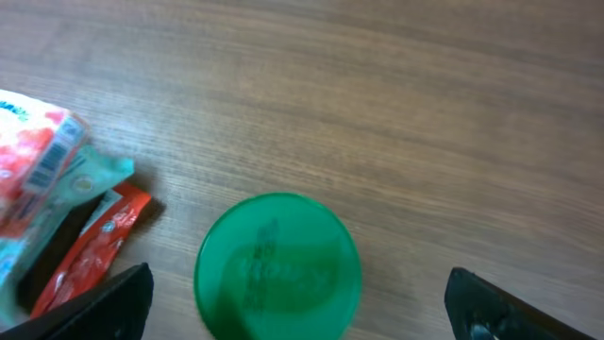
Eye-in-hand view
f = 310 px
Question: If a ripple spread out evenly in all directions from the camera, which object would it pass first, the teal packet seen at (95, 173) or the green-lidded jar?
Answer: the green-lidded jar

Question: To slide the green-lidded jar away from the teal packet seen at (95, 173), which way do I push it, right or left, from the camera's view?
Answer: right

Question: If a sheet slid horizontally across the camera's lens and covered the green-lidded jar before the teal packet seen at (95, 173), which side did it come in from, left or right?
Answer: right

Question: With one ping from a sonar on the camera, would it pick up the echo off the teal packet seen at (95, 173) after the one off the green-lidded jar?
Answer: yes

